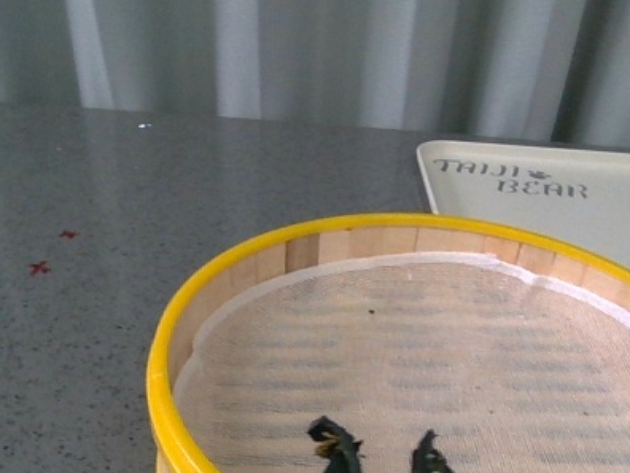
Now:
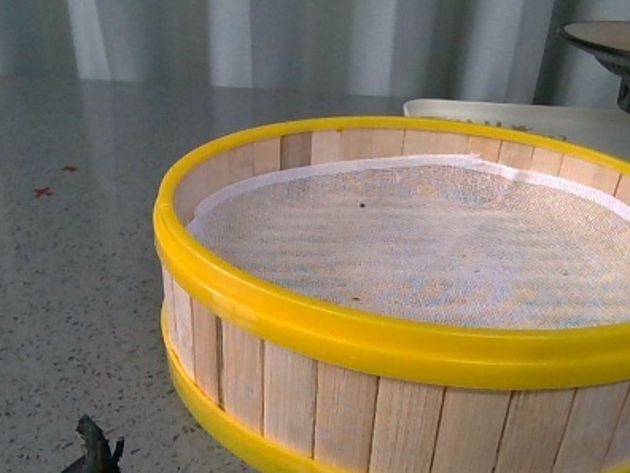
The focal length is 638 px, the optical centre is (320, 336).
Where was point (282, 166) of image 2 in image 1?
[287, 269]
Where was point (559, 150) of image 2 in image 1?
[582, 260]
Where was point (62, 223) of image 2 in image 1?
[58, 312]
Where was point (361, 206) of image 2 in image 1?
[371, 312]
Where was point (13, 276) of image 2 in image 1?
[5, 387]
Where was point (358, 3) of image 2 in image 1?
[372, 34]
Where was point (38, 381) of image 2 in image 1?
out of view
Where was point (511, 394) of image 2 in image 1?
out of view
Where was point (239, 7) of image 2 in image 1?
[247, 37]
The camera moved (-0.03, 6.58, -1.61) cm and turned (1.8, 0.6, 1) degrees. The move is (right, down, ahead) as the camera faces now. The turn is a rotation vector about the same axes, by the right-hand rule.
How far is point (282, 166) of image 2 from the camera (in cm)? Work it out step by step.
In image 1: (287, 269)
Lens distortion: small
Corrected for the turn = (287, 269) rotated by (-1.8, -0.6, -1) degrees = (279, 290)
Disparity in y = 290 - 166 = 124 px
Pixels from centre = 290 - 336 = -46 px
Depth = (focal length × move down - pixels from centre × move ahead) / disparity = (638 × 6.58 - (-46) × (-1.61)) / 124 = (4198.04 - 74.06) / 124 = 4123.98 / 124 = 33.3 cm
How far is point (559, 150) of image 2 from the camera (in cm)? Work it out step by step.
In image 1: (582, 260)
Lens distortion: small
Corrected for the turn = (582, 260) rotated by (-1.8, -0.6, -1) degrees = (572, 276)
Disparity in y = 276 - 150 = 126 px
Pixels from centre = 276 - 336 = -60 px
Depth = (focal length × move down - pixels from centre × move ahead) / disparity = (638 × 6.58 - (-60) × (-1.61)) / 126 = (4198.04 - 96.6) / 126 = 4101.44 / 126 = 32.6 cm
